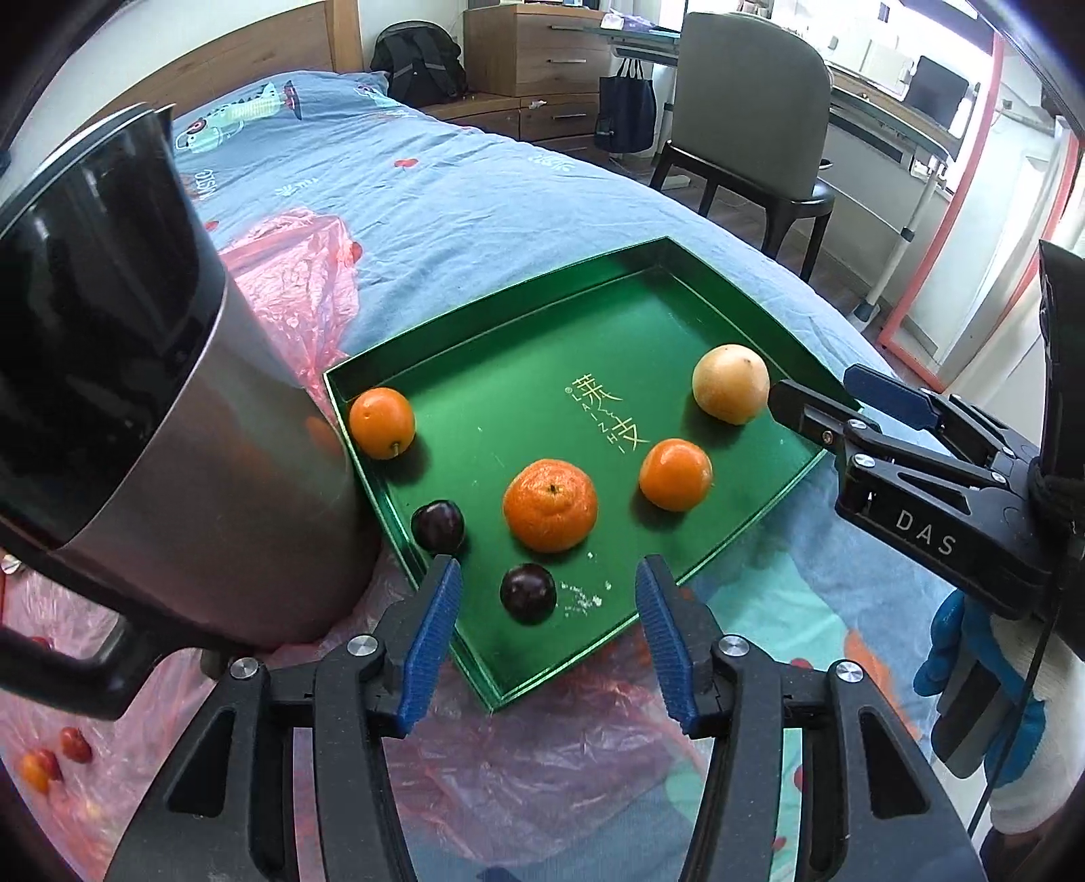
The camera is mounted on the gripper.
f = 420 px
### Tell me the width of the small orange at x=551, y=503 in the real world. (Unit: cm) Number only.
4.4

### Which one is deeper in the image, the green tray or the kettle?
green tray

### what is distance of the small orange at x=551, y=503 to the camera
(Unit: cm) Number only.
18.8

